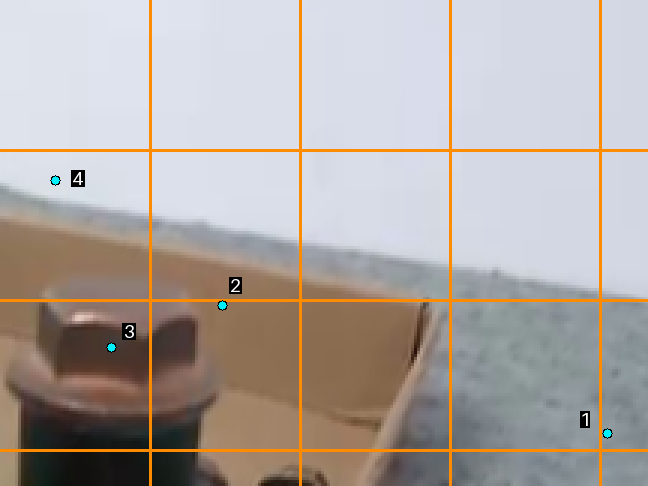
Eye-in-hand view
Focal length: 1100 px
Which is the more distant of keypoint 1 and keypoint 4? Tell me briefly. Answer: Keypoint 4 is more distant.
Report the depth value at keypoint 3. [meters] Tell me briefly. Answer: Roughly 0.093 metres from the viewpoint.
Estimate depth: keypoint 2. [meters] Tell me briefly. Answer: It's roughly 0.316 metres from the lens.
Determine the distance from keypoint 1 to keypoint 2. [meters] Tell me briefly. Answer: I'd say 0.116 metres.
